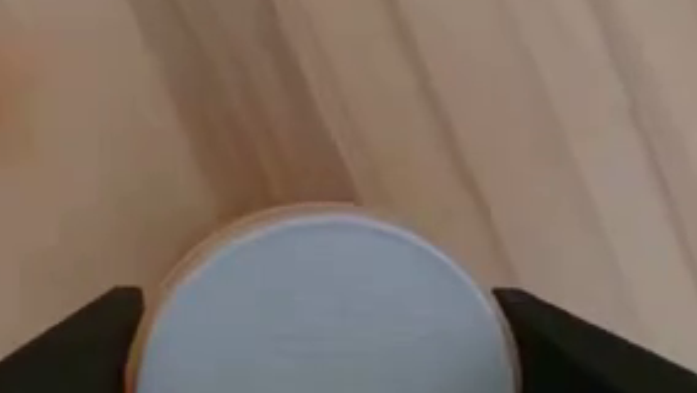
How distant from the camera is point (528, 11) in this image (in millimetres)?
181

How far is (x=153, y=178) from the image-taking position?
16.5cm

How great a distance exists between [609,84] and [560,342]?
0.355 ft

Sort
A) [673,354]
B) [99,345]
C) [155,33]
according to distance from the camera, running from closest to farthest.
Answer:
1. [99,345]
2. [155,33]
3. [673,354]

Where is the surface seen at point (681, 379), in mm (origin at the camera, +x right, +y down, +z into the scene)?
(32, 18, 82)

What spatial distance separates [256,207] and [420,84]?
0.045 m

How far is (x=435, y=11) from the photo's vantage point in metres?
0.176

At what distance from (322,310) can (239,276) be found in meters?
0.010

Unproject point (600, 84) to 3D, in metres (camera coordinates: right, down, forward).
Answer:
(0.055, -0.025, 0.185)

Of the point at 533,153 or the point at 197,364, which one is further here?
the point at 533,153

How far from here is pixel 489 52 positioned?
0.179 meters

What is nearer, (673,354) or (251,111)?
(251,111)

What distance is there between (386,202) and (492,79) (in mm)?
36

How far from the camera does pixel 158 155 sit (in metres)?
0.165

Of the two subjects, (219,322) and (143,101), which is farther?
(143,101)

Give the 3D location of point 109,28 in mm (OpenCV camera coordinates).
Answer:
(-50, -35, 162)

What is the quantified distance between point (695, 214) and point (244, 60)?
10.8 centimetres

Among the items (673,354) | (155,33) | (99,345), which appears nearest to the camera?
(99,345)

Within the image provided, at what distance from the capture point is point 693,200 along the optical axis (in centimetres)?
19.1

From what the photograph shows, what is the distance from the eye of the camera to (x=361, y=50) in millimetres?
173

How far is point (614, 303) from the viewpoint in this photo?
0.188 m

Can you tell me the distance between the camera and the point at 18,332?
0.530ft

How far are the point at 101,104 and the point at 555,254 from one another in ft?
0.344
